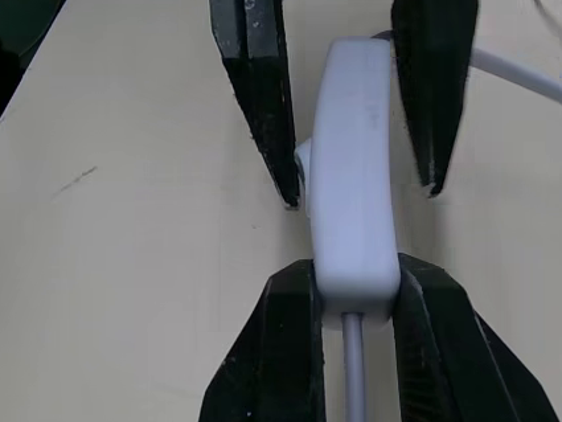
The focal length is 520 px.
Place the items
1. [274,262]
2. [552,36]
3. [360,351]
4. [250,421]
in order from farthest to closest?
1. [552,36]
2. [274,262]
3. [360,351]
4. [250,421]

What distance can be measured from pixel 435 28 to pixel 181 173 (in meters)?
0.12

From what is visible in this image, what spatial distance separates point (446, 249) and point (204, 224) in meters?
0.09

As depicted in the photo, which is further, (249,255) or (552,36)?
(552,36)

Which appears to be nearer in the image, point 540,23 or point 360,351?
point 360,351

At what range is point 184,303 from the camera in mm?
180

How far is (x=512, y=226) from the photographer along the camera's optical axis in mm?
198

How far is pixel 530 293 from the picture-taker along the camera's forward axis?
18.4 centimetres

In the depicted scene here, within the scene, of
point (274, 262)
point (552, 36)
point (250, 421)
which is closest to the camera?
point (250, 421)

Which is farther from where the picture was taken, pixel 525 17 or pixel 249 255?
pixel 525 17

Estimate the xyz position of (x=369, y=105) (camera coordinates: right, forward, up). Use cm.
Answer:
(1.7, 10.0, 2.0)

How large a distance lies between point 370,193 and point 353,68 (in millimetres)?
29

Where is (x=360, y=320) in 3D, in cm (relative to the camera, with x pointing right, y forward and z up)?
(1.3, 8.4, -1.8)

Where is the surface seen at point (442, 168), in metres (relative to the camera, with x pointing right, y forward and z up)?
(0.037, 0.117, 0.010)

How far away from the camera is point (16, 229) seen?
0.645 feet

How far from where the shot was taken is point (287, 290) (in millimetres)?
78

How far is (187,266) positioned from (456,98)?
0.11 m

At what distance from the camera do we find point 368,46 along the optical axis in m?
0.10

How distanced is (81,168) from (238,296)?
86 mm

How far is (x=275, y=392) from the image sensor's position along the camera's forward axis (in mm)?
62

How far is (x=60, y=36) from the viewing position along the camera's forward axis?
0.842 feet

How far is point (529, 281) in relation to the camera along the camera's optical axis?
18.6 centimetres

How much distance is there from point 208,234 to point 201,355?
4.6 cm
